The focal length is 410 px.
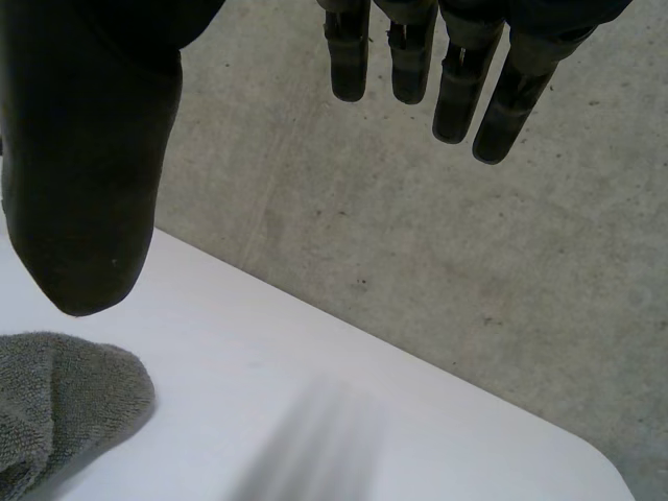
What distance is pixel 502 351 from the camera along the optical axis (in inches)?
25.17

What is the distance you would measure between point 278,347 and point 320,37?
0.47m

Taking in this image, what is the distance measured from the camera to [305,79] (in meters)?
0.65

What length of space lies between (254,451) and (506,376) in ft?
1.46

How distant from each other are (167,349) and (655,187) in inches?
25.65

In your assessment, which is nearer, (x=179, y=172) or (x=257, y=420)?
(x=257, y=420)

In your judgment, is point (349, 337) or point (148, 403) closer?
point (148, 403)

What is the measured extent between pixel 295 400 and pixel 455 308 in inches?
12.31

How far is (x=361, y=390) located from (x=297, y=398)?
0.364 ft

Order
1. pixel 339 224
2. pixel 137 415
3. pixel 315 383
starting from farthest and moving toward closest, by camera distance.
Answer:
pixel 339 224 → pixel 315 383 → pixel 137 415

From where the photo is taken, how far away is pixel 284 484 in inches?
13.73

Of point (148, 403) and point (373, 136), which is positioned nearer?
point (148, 403)

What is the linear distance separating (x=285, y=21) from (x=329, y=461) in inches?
24.28

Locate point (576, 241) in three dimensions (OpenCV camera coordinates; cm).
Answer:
(35.2, -0.8, 58.4)

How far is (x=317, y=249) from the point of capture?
0.69 m

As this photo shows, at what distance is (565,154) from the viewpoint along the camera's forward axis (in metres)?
0.57

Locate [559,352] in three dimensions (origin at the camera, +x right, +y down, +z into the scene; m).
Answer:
(0.347, 0.159, 0.616)

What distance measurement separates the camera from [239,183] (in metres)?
0.71

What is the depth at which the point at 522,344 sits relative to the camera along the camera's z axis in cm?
63.0

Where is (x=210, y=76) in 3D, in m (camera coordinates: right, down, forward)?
(-0.202, -0.287, 0.690)

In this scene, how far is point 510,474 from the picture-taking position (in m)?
0.50

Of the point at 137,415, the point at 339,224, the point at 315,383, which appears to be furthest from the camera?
the point at 339,224

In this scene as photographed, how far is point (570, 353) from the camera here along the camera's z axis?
613 mm
